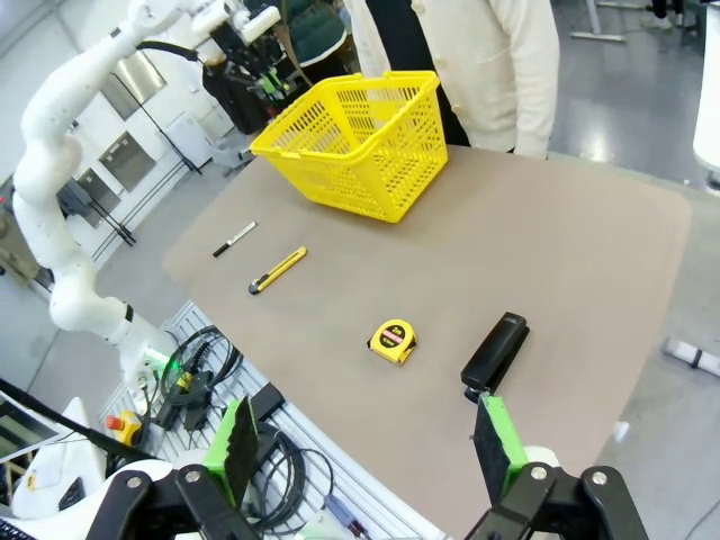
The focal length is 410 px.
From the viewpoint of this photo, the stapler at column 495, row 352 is 18.2 in away.
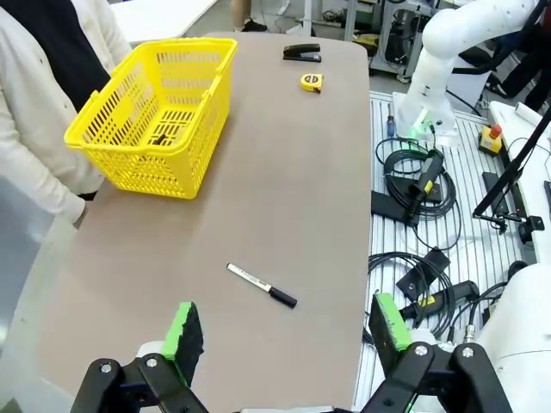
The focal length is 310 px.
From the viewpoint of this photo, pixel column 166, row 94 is 29.2 in away.
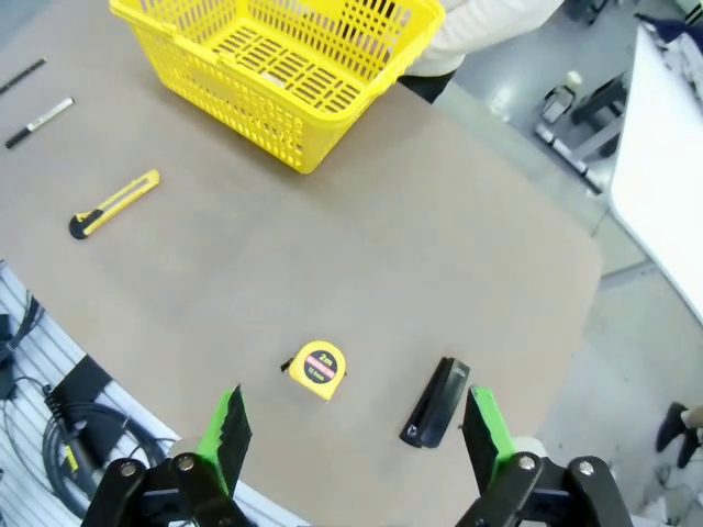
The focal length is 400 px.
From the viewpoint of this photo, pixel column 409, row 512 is 17.6 in away.
